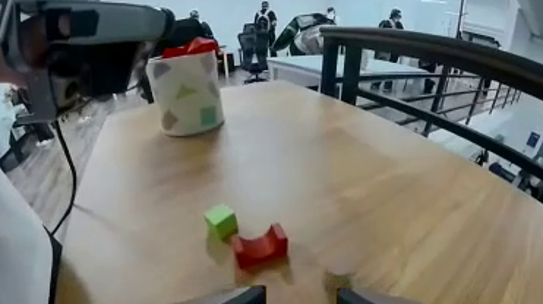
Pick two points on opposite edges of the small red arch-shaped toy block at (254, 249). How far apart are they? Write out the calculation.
Physical size ~ 6.2 cm
Endpoints: (234, 255), (287, 240)
Apparent size = sqrt((287 - 234)**2 + (255 - 240)**2) = 55 px
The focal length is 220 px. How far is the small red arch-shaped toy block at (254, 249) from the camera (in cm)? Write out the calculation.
Depth = focal length * physical size / apparent size = 220 * 6.2 / 55 = 24.8 cm
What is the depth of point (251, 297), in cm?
9.7
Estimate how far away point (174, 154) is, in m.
0.449
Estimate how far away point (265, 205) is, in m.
0.330
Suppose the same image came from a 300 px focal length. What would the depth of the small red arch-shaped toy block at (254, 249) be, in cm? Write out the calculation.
Depth = focal length * physical size / apparent size = 300 * 6.2 / 55 = 33.8 cm
